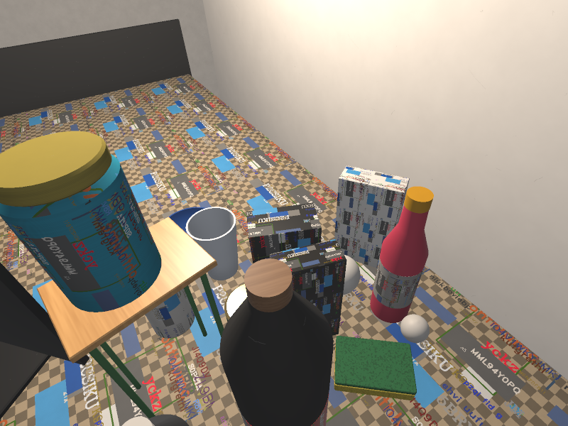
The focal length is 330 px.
depth order the jar at x=79, y=219 vs point x=324, y=149 - farther: point x=324, y=149
the bottle at x=277, y=351 camera depth: 8.5 inches
more distant: the box at x=367, y=211 or point x=7, y=190: the box at x=367, y=211
